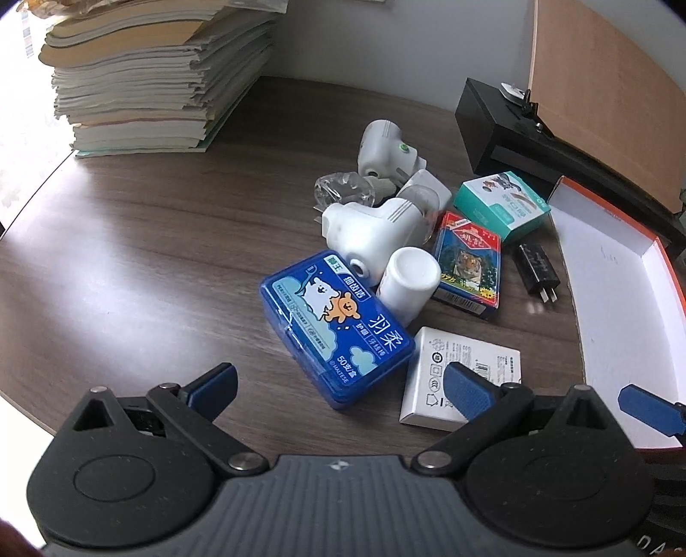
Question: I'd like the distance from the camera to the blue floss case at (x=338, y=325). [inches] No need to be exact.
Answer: 7

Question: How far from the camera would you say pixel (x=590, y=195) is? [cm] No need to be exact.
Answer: 32

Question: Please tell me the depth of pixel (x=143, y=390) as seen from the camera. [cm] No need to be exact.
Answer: 17

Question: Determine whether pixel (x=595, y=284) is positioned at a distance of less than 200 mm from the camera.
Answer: No

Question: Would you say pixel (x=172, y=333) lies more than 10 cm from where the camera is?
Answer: Yes

